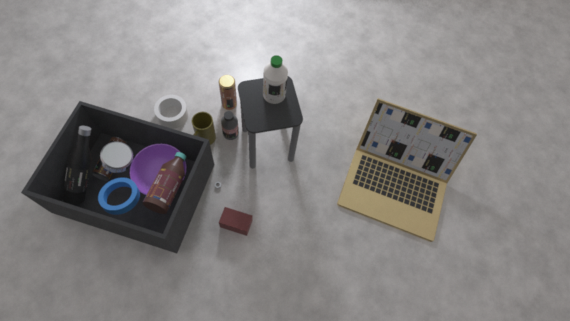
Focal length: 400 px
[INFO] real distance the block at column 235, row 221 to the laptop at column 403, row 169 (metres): 0.574
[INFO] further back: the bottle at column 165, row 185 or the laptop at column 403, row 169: laptop
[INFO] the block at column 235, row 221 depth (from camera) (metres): 1.160
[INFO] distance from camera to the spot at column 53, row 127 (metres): 1.307
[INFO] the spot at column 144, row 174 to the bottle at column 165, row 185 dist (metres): 0.146
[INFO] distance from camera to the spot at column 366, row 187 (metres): 1.273
